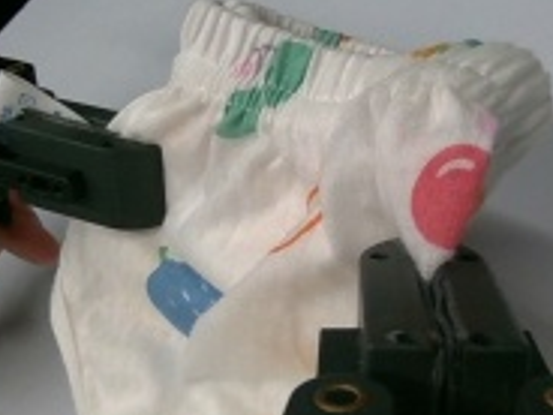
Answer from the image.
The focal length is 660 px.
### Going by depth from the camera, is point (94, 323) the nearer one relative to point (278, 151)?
no

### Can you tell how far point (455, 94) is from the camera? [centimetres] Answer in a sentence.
It's 9.6cm away.

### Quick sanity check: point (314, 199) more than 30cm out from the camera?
no

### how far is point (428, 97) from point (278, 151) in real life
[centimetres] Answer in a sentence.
My estimate is 5.8cm.

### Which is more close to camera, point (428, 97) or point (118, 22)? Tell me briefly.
Going with point (428, 97).

